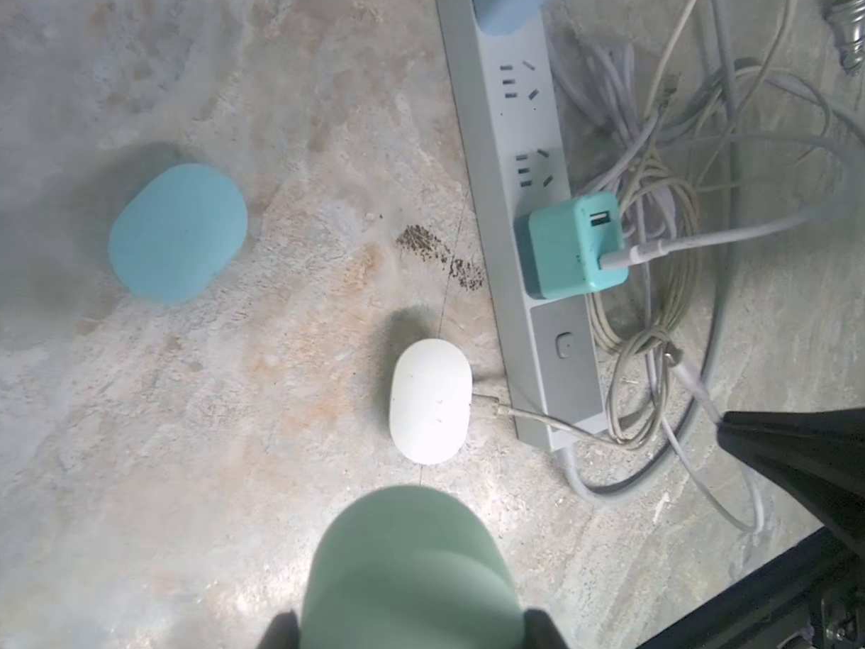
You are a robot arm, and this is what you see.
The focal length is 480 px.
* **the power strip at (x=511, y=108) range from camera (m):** 0.248
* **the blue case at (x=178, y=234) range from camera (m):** 0.198
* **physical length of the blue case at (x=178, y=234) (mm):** 59
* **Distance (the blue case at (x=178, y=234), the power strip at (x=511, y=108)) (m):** 0.174
